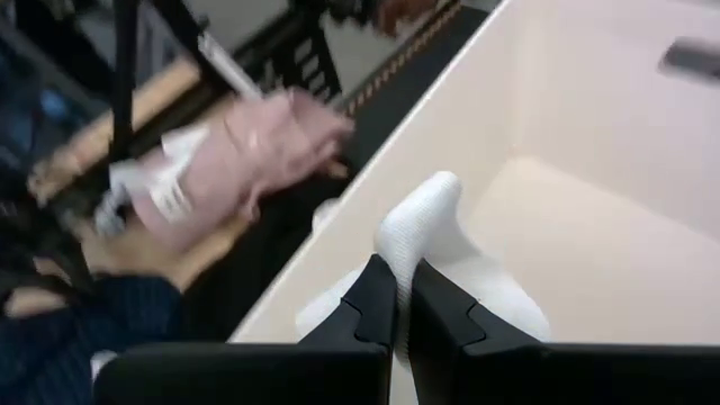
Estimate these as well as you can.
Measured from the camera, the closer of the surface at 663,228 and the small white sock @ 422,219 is the small white sock @ 422,219.
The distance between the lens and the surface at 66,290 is 43.2cm.
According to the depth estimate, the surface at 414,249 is 9.8cm from the camera.
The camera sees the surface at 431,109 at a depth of 25.5cm.
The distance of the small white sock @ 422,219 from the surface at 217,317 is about 34.7cm.
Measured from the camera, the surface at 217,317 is 38.4cm away.
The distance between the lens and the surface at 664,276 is 35.8cm.
